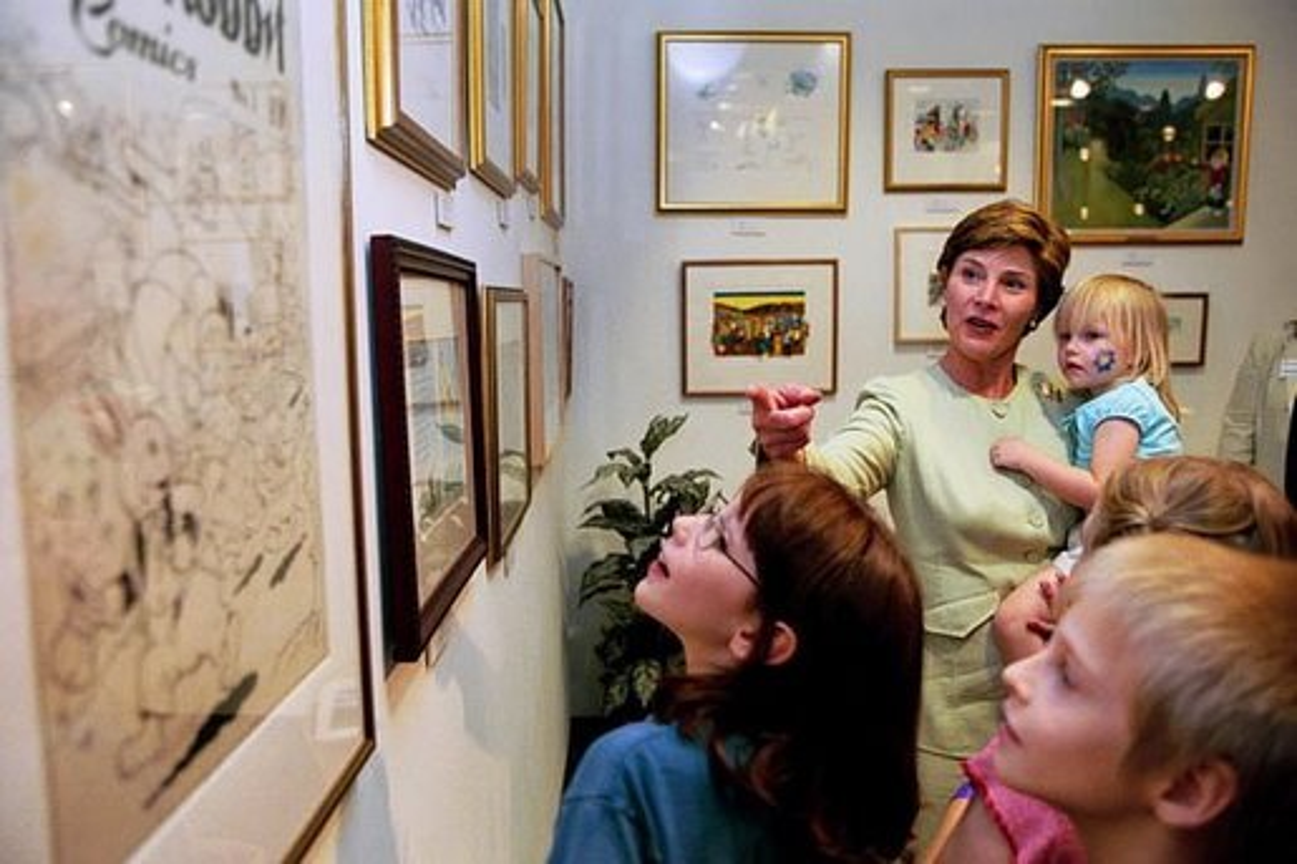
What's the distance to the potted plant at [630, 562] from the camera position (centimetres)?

~384 centimetres.

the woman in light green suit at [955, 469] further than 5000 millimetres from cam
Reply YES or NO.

NO.

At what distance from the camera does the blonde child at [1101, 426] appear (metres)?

~2.42 metres.

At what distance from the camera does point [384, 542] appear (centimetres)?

~162 centimetres.

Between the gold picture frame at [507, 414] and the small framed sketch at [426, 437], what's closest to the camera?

The small framed sketch.

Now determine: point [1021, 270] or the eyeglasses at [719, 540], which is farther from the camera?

Point [1021, 270].

